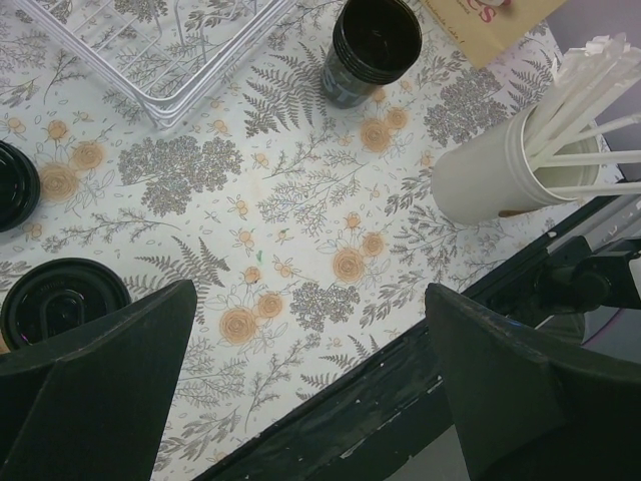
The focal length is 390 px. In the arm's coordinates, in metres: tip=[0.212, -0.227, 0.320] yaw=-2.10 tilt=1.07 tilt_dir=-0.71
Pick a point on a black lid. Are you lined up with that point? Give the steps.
Black lid: pixel (18, 175)
Spot straight below the gripper: (226, 301)
Offset right in the picture ≈ -0.195 m
Offset up in the picture ≈ 0.110 m
Picture right, in the arm's axes = (cos(yaw), sin(yaw)) = (cos(-2.10), sin(-2.10)) = (-0.505, -0.863)
Picture up, in the arm's axes = (-sin(yaw), cos(yaw)) = (0.863, -0.505)
Move = offset right × picture right + offset up × picture up = -0.195 × (-0.505, -0.863) + 0.110 × (0.863, -0.505) = (0.193, 0.113) m
Target = tip + move = (0.212, -0.227) + (0.193, 0.113) = (0.405, -0.114) m
Length of the move = √(0.193² + 0.113²) = 0.224 m
Lined up (within 0.02 m)? 0.224 ≥ 0.02, so no
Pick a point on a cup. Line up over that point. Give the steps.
Cup: pixel (484, 180)
Spot straight below the gripper: (226, 301)
Offset right in the picture ≈ 0.263 m
Offset up in the picture ≈ 0.132 m
Picture right, in the arm's axes = (cos(yaw), sin(yaw)) = (cos(-2.10), sin(-2.10)) = (-0.505, -0.863)
Picture up, in the arm's axes = (-sin(yaw), cos(yaw)) = (0.863, -0.505)
Move = offset right × picture right + offset up × picture up = 0.263 × (-0.505, -0.863) + 0.132 × (0.863, -0.505) = (-0.019, -0.294) m
Target = tip + move = (0.212, -0.227) + (-0.019, -0.294) = (0.193, -0.521) m
Length of the move = √((-0.019)² + (-0.294)²) = 0.295 m
Lined up to begin with (within 0.02 m)? 0.295 ≥ 0.02, so no
